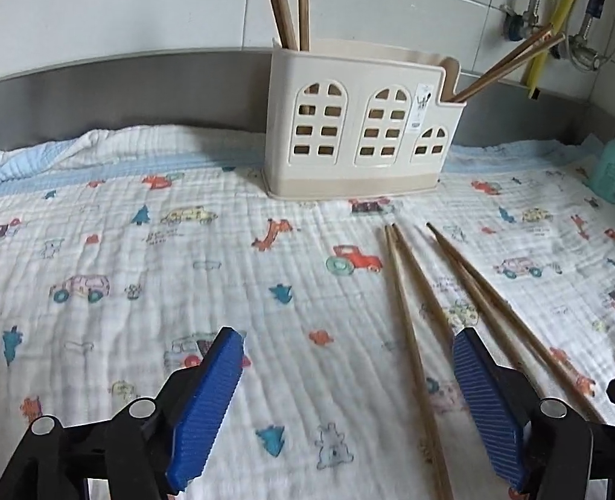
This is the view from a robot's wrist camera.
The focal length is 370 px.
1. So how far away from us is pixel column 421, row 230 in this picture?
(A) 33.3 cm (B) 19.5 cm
A
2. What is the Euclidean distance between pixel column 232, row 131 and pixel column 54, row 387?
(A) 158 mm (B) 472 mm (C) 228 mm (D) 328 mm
D
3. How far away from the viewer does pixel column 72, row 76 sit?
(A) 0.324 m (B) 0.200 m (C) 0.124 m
A
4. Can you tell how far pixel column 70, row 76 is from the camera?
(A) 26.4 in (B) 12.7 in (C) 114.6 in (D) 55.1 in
B
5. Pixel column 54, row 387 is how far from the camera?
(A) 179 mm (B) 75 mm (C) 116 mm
A
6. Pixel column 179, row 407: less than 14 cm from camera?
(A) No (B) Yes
B
